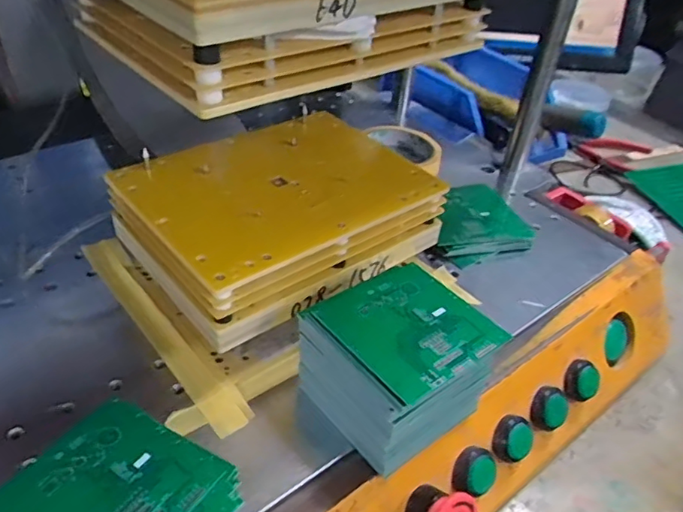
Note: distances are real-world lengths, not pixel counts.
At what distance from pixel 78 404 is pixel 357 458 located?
173 millimetres

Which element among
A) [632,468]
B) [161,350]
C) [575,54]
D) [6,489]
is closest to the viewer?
[6,489]

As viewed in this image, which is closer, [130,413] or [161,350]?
[130,413]

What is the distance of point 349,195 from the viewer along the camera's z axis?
1.313 feet

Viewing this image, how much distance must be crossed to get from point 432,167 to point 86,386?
395mm

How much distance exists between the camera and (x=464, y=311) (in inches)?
13.53

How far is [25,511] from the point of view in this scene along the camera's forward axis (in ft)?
0.910

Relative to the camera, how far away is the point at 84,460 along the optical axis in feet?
0.989

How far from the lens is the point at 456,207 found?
538 millimetres

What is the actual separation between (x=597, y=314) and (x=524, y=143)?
224 mm

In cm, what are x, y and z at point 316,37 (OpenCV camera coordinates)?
(-1.2, -10.2, 27.2)

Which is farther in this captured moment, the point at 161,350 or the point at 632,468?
the point at 632,468

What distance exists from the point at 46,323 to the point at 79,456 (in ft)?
0.451

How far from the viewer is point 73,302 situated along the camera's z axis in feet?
1.399

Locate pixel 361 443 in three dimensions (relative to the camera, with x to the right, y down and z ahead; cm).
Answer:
(1.2, 11.0, 34.2)

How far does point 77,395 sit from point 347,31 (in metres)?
0.270

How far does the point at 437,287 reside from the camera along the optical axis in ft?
1.195

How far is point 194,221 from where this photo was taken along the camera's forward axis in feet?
1.210

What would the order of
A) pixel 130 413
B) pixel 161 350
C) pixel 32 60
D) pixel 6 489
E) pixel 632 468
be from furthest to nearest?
pixel 32 60
pixel 632 468
pixel 161 350
pixel 130 413
pixel 6 489

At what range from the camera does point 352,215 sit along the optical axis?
38.7 cm

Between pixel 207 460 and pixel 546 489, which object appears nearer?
pixel 207 460

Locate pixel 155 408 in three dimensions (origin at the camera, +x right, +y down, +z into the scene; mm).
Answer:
(-116, 95, 365)

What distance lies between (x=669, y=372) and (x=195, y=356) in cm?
42.7
